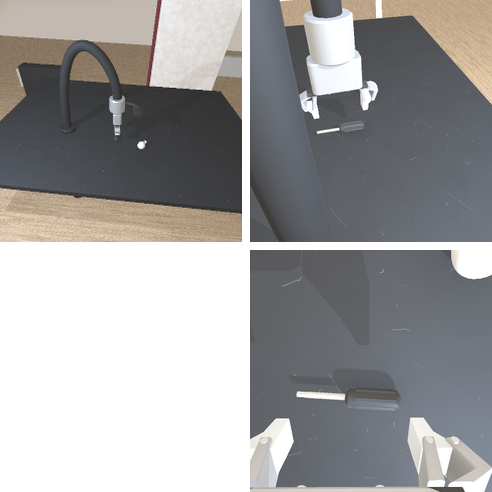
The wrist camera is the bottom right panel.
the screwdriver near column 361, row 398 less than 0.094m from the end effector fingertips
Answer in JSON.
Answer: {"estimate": true}
